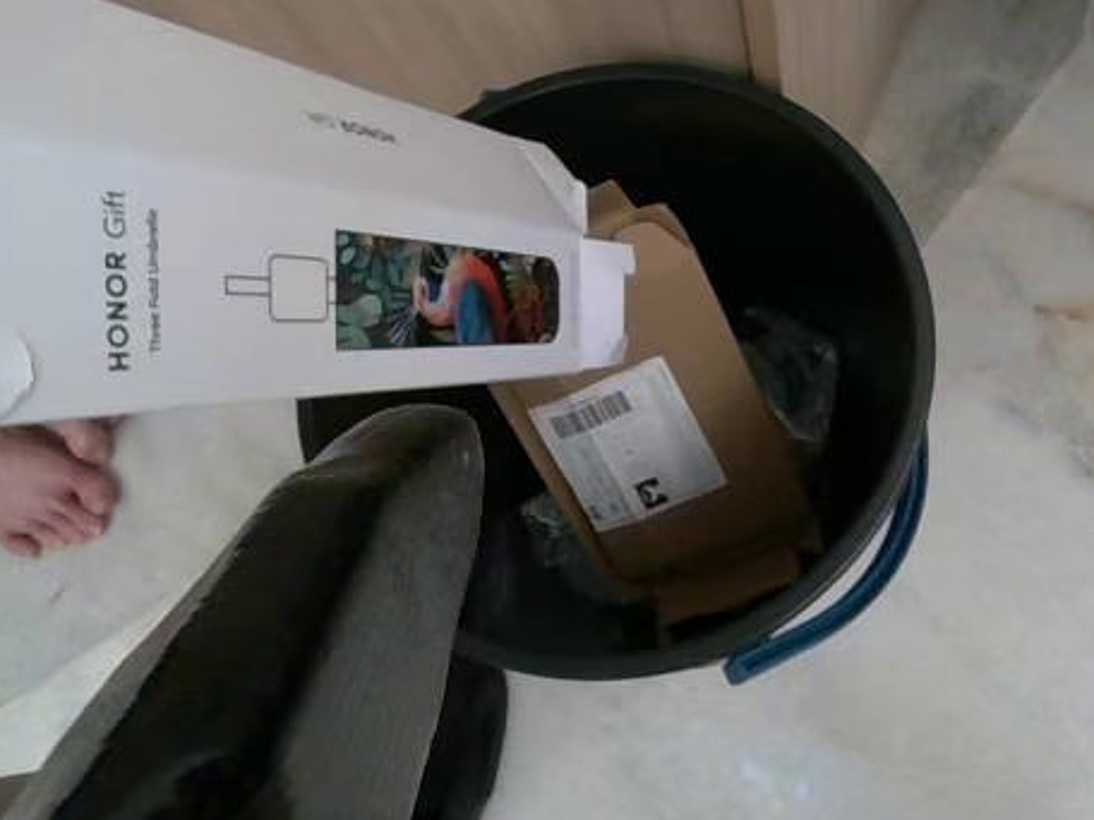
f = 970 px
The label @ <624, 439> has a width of 3 inches.
